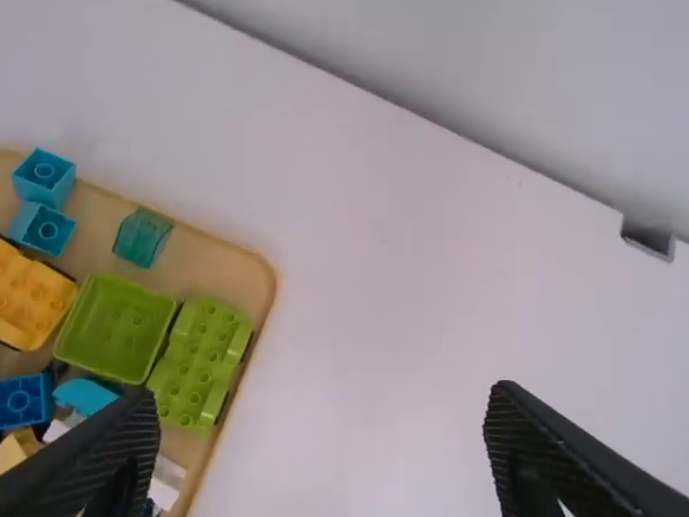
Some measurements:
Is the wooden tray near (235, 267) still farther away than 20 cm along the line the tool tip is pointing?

Yes

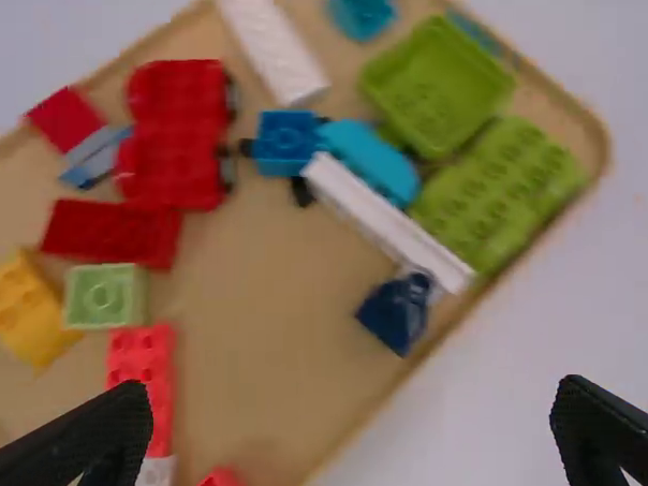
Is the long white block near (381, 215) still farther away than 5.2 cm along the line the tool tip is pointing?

Yes

